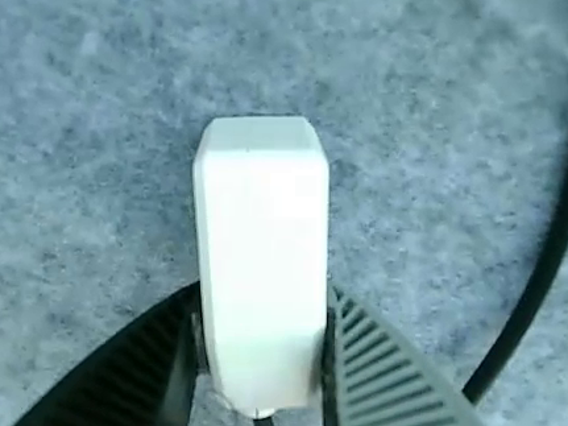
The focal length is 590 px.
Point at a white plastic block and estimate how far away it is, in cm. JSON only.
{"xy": [261, 244], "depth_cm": 10.1}
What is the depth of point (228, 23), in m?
0.107
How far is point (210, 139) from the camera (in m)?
0.102
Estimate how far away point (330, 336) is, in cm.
11.0
